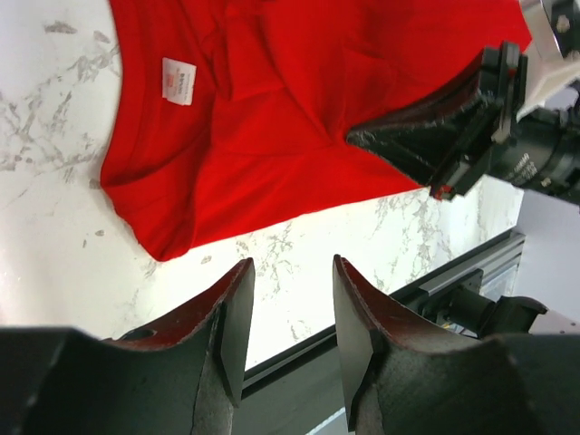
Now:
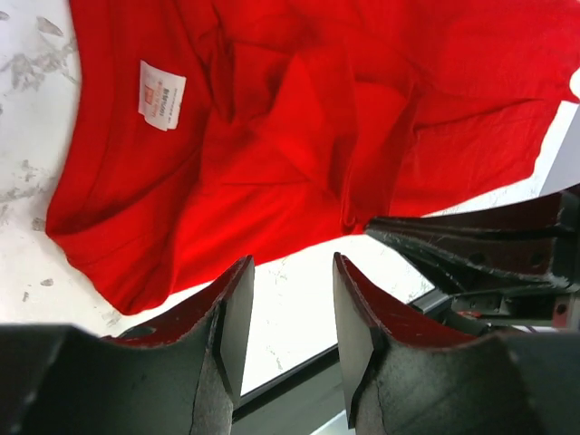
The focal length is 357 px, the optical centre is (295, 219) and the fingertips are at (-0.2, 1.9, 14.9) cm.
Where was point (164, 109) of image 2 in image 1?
[181, 88]
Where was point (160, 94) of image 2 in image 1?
[178, 78]
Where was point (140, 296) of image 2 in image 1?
[170, 247]
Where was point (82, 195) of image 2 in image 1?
[124, 159]
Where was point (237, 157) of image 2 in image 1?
[238, 130]
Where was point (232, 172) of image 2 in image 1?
[235, 143]
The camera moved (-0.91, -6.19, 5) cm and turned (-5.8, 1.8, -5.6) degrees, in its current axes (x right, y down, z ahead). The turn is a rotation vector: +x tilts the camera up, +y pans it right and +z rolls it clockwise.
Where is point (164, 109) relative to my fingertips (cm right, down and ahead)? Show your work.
Same point in image 1: (181, 88)
Lens distortion: small
With the camera's turn undone = (181, 88) rotated by (5.8, -1.8, 5.6) degrees = (179, 32)
Shift in y = 32 - 109 = -77 px
Pixels from centre = 32 - 219 = -187 px
Depth = (focal length × move down - pixels from centre × move ahead) / shift = (357 × (-6.19) - (-187) × 5) / (-77) = (-2209.83 - (-935)) / (-77) = -1274.83 / (-77) = 16.6 cm
Right of the camera = (x - centre x) × depth / focal length = (164 - 295) × 16.6 / 357 = -6.1 cm
Down from the camera = (y - centre y) × depth / focal length = (109 - 219) × 16.6 / 357 = -5.1 cm
From the fingertips = (right, down, depth) - fingertips = (-6.1, -5.1, 16.6) - (-0.2, 1.9, 14.9) = (-5.9, -7.0, 1.7) cm
Between the fingers? no
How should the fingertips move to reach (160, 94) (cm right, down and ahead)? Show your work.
Same point in image 1: (178, 78)
Lens distortion: small
With the camera's turn undone = (178, 78) rotated by (5.8, -1.8, 5.6) degrees = (176, 20)
Shift in y = 20 - 94 = -74 px
Pixels from centre = 20 - 219 = -199 px
Depth = (focal length × move down - pixels from centre × move ahead) / shift = (357 × (-6.19) - (-199) × 5) / (-74) = (-2209.83 - (-995)) / (-74) = -1214.83 / (-74) = 16.4 cm
Right of the camera = (x - centre x) × depth / focal length = (160 - 295) × 16.4 / 357 = -6.2 cm
Down from the camera = (y - centre y) × depth / focal length = (94 - 219) × 16.4 / 357 = -5.7 cm
From the fingertips = (right, down, depth) - fingertips = (-6.2, -5.7, 16.4) - (-0.2, 1.9, 14.9) = (-6.0, -7.6, 1.5) cm
Between the fingers? no
